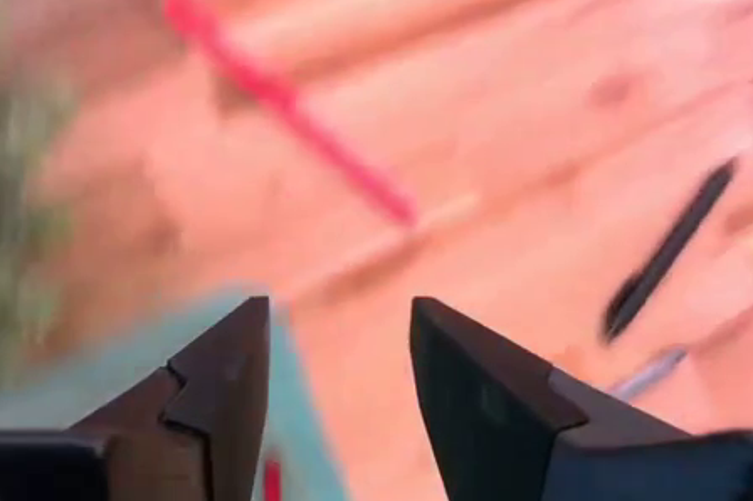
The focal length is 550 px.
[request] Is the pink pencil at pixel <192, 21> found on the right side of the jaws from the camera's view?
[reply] Nope.
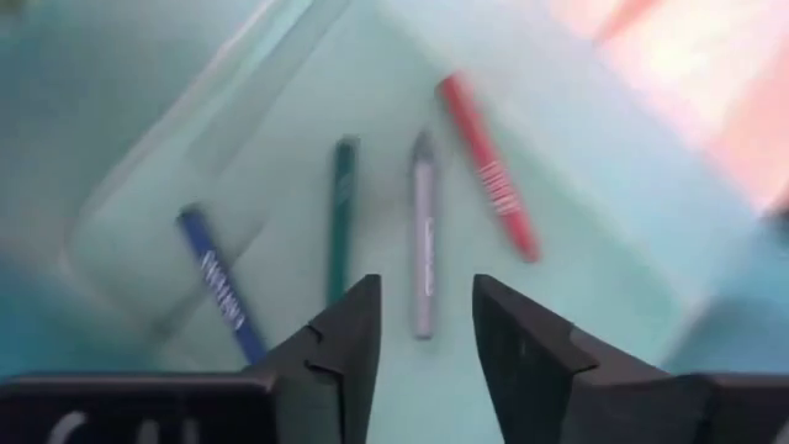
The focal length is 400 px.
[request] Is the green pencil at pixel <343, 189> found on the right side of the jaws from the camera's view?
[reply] Nope.
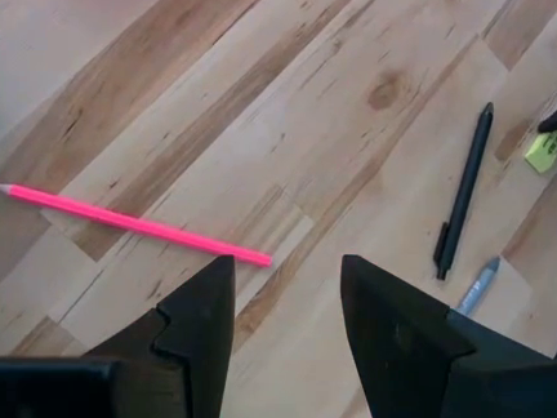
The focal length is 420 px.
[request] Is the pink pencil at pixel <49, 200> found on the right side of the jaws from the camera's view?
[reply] Nope.
